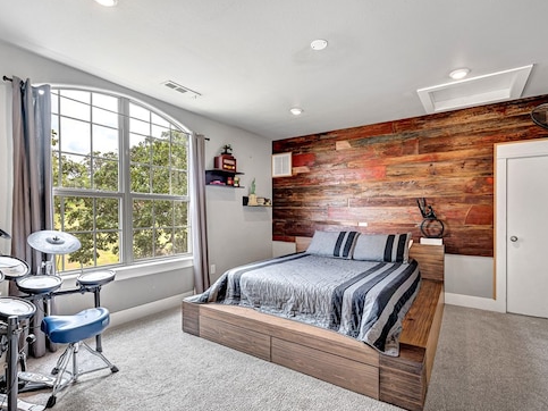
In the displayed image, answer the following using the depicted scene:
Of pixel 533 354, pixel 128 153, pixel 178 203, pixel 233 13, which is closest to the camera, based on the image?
pixel 233 13

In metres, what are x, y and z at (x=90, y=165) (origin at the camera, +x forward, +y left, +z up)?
(2.92, 1.82, 0.39)

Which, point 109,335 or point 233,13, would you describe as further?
point 109,335

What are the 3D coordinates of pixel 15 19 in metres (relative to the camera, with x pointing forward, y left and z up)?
(2.05, 1.77, 1.26)

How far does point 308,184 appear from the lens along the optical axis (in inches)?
197

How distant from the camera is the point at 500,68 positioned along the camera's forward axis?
2.78 meters

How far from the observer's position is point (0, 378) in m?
1.90

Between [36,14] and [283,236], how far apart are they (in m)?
4.11

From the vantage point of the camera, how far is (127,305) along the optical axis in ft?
10.2

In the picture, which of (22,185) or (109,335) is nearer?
(22,185)

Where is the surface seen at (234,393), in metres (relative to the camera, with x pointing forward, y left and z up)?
(1.91, 0.26, -1.24)

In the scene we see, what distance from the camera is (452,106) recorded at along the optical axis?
3771 millimetres

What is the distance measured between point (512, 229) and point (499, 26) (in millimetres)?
2353

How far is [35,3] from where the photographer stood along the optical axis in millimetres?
1896

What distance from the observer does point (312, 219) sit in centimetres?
492

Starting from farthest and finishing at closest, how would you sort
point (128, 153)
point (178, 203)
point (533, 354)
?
point (178, 203) > point (128, 153) > point (533, 354)

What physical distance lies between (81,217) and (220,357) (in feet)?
6.14

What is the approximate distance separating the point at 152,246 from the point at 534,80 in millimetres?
4306

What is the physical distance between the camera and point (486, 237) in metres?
3.66

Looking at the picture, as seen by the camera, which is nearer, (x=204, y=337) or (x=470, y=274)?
(x=204, y=337)

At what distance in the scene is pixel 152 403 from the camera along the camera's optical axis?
179 cm

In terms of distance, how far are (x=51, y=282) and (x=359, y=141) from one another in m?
4.05

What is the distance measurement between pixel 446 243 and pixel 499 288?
732 mm
